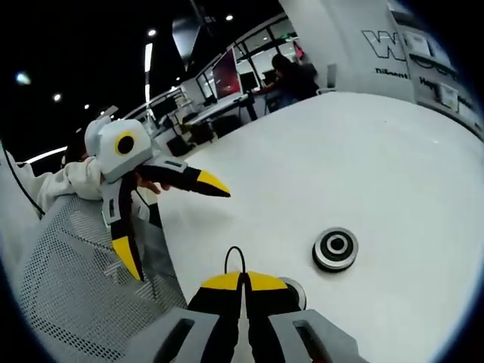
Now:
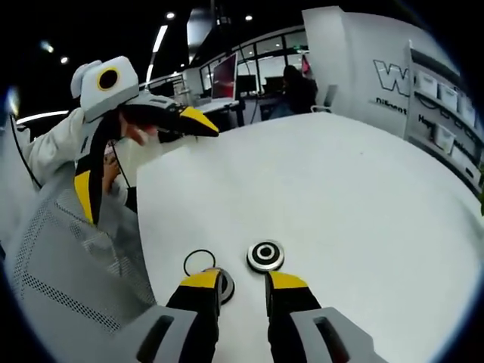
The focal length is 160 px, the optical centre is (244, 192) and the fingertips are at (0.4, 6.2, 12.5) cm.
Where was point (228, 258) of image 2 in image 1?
[288, 258]
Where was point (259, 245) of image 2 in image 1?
[327, 236]
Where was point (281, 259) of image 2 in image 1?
[355, 253]
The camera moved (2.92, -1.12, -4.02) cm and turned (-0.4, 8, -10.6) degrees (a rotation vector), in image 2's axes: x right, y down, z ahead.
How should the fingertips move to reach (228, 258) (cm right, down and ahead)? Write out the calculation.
Same point in image 1: (288, 258)
Lens distortion: too large to triangulate
Depth by eye ~ 19.1 cm
Right of the camera ~ -2.1 cm
Down from the camera ~ 8.4 cm
From the fingertips = (right, down, depth) - fingertips = (-2.1, 8.4, 19.1) - (0.4, 6.2, 12.5) = (-2.5, 2.2, 6.6) cm
Would the fingertips close on that exact spot? no
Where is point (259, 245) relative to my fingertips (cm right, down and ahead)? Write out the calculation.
Same point in image 1: (327, 236)
Lens distortion: too large to triangulate
Depth by eye ~ 18.0 cm
Right of the camera ~ 1.7 cm
Down from the camera ~ 6.2 cm
From the fingertips = (right, down, depth) - fingertips = (1.7, 6.2, 18.0) - (0.4, 6.2, 12.5) = (1.3, 0.0, 5.5) cm
Would the fingertips close on that exact spot? no
